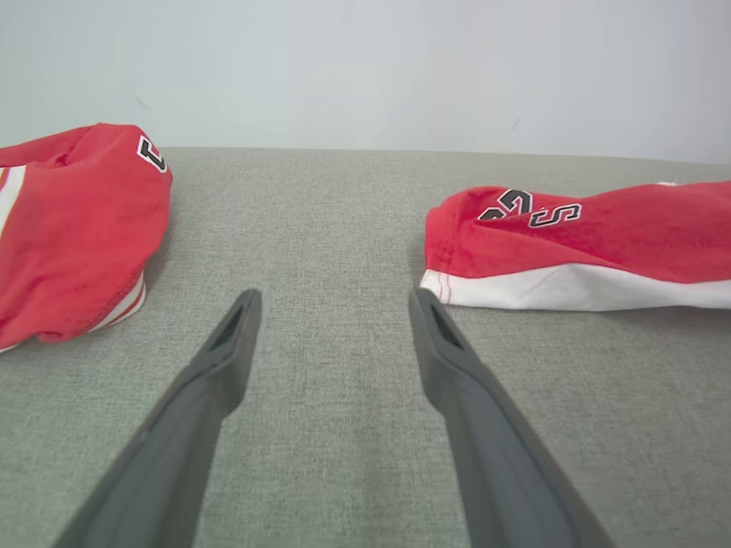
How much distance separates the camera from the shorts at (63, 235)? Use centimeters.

Looks like 17.2 centimeters.

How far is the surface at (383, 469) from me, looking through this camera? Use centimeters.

14.0 centimeters or so.

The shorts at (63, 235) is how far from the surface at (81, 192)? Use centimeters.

roughly 3.3 centimeters

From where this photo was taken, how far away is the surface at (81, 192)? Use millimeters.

I'd say 191 millimeters.

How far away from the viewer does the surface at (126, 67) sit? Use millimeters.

Roughly 480 millimeters.

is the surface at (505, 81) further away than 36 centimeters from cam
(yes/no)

Yes

